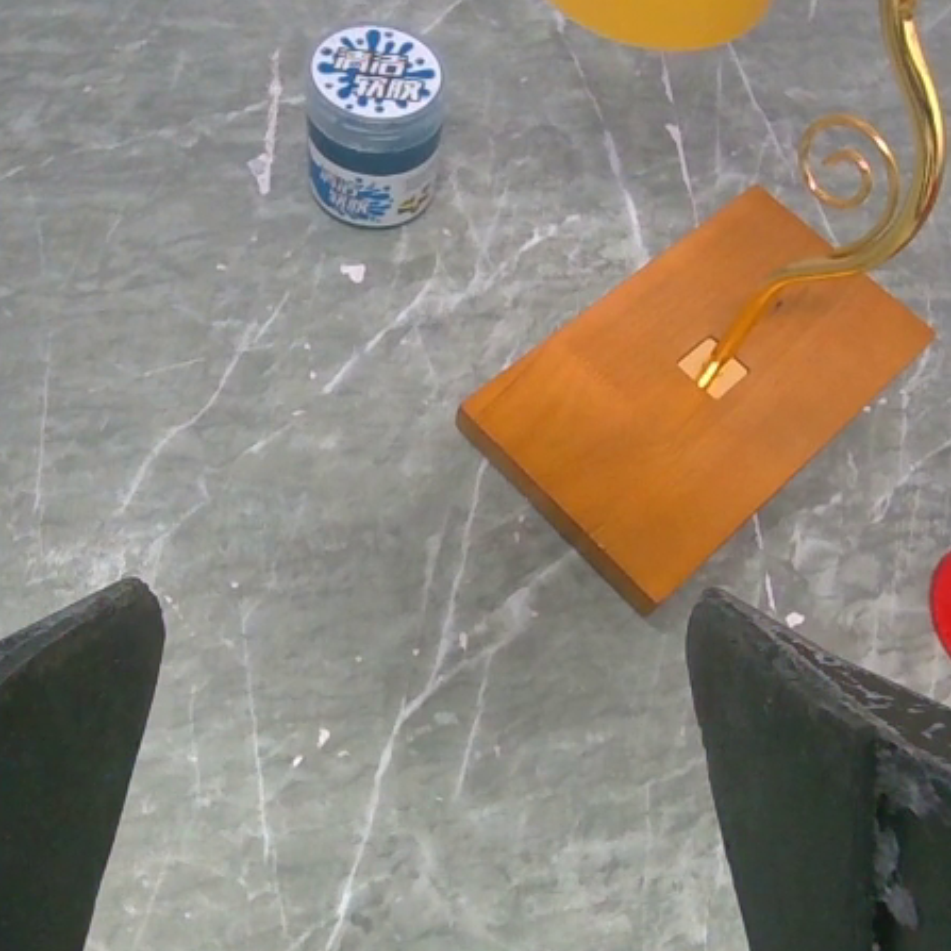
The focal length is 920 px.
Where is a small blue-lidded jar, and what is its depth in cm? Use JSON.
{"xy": [377, 71], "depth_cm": 41.0}
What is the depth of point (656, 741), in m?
0.366
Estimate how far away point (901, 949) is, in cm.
7.8
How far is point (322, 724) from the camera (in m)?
0.355
